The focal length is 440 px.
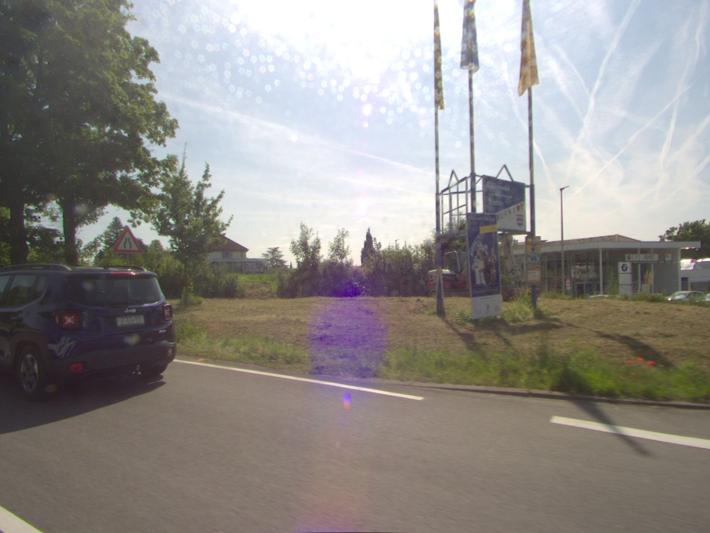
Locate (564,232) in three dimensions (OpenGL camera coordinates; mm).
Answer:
(12650, 2006, -26547)

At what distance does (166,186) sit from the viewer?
70.3 ft

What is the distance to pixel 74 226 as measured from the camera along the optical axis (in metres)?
27.2

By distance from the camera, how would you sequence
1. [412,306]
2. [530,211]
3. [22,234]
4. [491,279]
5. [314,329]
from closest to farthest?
[314,329], [491,279], [530,211], [412,306], [22,234]

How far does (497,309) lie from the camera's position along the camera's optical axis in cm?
1330

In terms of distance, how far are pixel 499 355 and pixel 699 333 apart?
5944 mm

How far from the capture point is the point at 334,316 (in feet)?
47.8

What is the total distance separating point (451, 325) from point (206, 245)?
11.7 meters

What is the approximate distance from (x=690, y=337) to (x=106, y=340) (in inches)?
423

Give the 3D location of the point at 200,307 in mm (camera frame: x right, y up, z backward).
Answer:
(-6753, -1705, -18908)

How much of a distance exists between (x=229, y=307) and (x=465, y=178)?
10.2 m

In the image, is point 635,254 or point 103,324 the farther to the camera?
point 635,254

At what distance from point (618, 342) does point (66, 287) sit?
9205 millimetres

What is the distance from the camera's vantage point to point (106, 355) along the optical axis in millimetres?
4947

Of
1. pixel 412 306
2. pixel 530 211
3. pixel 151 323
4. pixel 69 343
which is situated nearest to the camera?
pixel 69 343

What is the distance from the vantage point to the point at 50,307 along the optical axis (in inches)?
205

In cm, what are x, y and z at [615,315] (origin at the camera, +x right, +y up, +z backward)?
(786, -143, -1320)

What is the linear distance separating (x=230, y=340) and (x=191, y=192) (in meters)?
12.8

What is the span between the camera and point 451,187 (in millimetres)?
15069

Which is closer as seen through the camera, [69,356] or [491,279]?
[69,356]

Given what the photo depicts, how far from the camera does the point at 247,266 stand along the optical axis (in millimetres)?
64551

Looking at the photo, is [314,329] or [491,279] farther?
[491,279]

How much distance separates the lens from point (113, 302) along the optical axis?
518 cm
